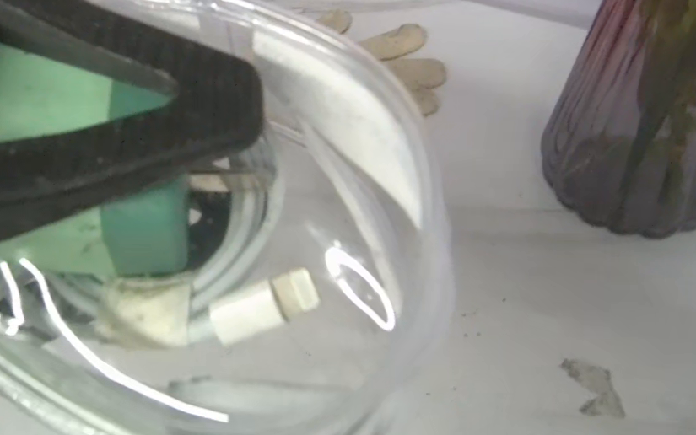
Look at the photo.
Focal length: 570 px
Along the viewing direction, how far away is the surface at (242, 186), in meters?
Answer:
0.105 m.
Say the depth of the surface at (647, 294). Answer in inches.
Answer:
15.9 in.
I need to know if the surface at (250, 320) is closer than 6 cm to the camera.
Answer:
No.
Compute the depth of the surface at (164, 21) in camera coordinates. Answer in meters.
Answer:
0.110 m.
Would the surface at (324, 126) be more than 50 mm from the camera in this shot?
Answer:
Yes.
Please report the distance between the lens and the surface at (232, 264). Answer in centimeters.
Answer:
10.1 cm.
